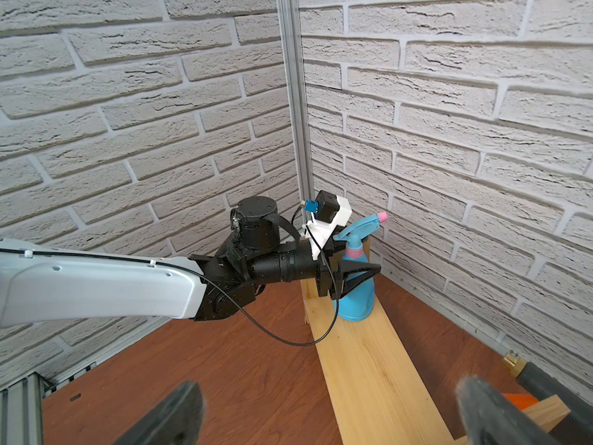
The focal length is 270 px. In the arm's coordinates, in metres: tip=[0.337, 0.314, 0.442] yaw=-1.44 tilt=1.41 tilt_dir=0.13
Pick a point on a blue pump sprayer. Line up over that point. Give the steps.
Blue pump sprayer: at (357, 302)
Going straight down, the gripper lands: below the image
Offset right in the image: about 0.028 m
Offset up in the image: about 0.298 m
Image right, in the arm's axes = (cos(yaw), sin(yaw)) = (cos(-1.44), sin(-1.44)) = (0.130, -0.991)
Image up, in the arm's axes = (-sin(yaw), cos(yaw)) = (0.991, 0.130)
Move = offset right * image right + offset up * image up = 0.028 * (0.130, -0.991) + 0.298 * (0.991, 0.130) = (0.299, 0.011) m
Target = tip + move = (0.337, 0.314) + (0.299, 0.011) = (0.636, 0.325) m
Length of the move = sqrt(0.299^2 + 0.011^2) = 0.299 m
Lined up to begin with (within 0.02 m)? 0.299 >= 0.02, so no
